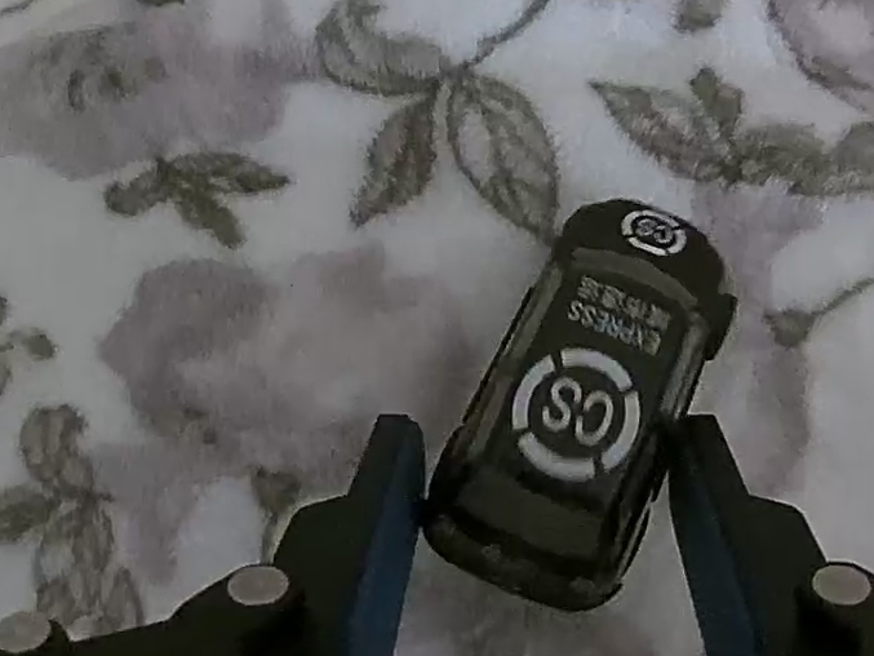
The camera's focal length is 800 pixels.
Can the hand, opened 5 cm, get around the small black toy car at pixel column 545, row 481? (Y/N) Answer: Y
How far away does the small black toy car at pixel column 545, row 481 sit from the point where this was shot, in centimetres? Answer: approx. 11.1 cm
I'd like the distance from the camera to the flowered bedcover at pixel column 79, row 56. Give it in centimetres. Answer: approx. 14.5 cm
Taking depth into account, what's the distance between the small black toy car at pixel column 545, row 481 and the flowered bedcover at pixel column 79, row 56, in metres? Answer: approx. 0.127 m
